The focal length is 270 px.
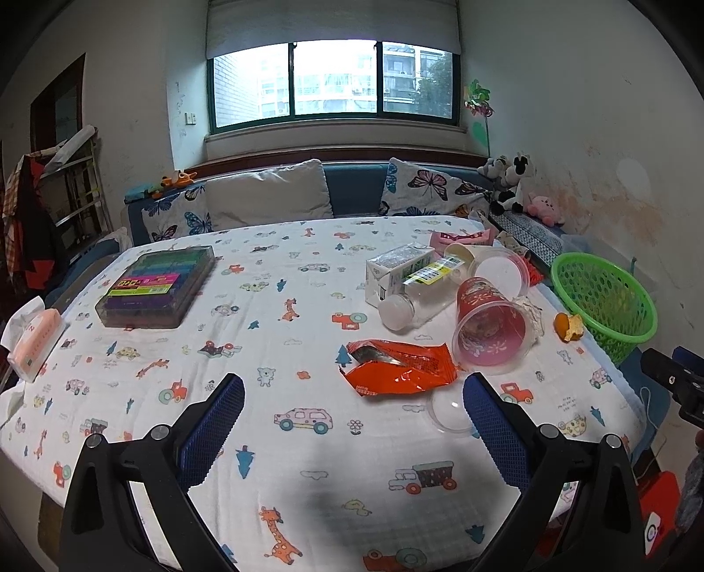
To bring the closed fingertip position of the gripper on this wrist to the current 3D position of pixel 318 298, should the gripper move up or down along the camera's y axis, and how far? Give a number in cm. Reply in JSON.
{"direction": "up", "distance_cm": 3.7}

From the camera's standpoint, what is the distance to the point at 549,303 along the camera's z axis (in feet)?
1.21

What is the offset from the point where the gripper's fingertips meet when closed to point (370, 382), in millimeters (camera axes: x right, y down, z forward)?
(17, 36, 94)

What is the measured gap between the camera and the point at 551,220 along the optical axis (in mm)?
1027

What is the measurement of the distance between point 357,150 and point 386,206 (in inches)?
20.15

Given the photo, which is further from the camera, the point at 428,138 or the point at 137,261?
the point at 428,138

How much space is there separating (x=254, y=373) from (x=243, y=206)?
107.2 cm

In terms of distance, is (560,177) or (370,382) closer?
(370,382)

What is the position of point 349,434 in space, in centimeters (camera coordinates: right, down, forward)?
(-0.1, 12.0, 22.1)

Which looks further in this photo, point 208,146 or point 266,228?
point 208,146

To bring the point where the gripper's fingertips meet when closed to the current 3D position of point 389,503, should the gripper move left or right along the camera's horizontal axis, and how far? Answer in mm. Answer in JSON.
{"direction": "right", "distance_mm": 30}

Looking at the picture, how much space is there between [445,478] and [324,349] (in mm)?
192

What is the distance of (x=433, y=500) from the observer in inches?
6.48

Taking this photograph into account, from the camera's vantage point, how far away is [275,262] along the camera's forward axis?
0.49m

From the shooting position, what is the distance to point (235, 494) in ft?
0.55

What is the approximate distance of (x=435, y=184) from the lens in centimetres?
122.2

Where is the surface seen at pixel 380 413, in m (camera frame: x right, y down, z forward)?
(0.028, 0.106, 0.238)

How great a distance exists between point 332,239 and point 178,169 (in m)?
1.39

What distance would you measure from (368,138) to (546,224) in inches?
54.01

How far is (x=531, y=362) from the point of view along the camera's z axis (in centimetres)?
27.4

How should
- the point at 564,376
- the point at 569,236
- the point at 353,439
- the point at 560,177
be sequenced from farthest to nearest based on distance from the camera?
the point at 560,177, the point at 569,236, the point at 564,376, the point at 353,439

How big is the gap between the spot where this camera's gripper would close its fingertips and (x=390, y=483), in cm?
12.8

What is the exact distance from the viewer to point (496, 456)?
73 millimetres

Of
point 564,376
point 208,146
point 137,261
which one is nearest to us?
point 564,376

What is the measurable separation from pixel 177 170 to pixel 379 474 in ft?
5.54

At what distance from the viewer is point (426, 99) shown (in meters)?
1.71

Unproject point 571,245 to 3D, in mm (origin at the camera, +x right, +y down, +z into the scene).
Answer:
(797, -195, 725)
